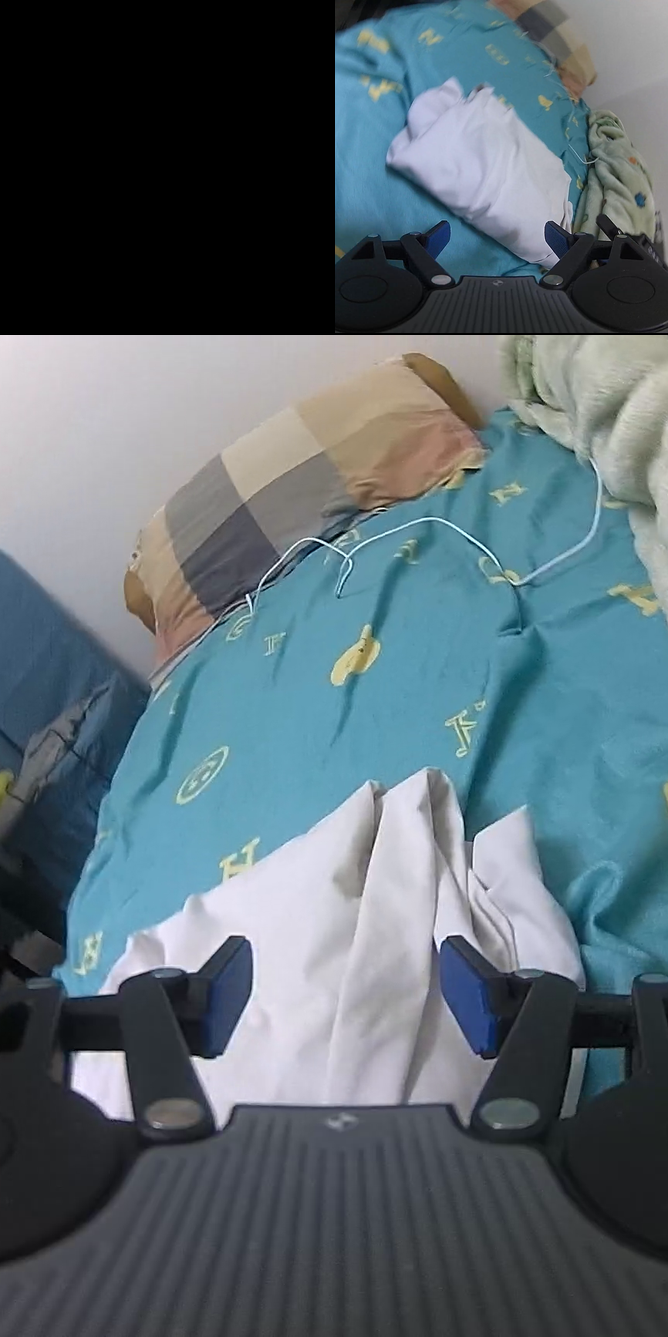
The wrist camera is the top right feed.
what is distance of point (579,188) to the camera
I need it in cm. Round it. 57
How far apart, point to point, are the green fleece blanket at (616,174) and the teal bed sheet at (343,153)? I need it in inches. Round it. 26
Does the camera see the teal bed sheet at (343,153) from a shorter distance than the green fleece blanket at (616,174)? Yes.
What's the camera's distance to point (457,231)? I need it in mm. 200
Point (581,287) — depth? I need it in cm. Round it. 5
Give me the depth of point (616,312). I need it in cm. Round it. 4
